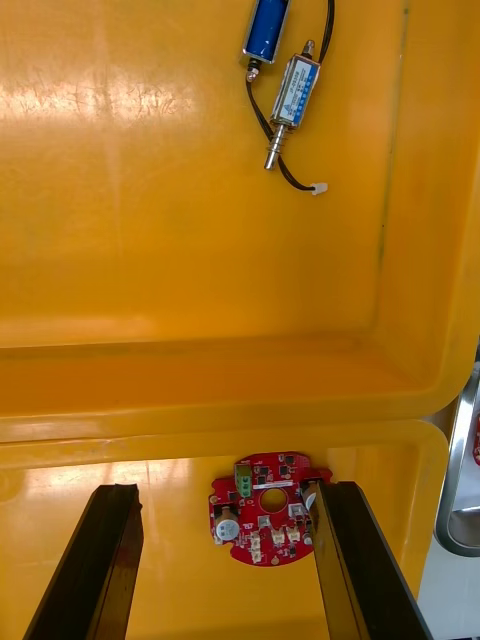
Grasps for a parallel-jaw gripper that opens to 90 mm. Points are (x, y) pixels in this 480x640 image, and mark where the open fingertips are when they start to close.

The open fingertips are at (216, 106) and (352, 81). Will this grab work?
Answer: Yes

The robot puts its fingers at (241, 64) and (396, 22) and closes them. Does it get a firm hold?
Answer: No

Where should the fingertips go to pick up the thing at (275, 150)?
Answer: [[225, 121], [338, 112]]

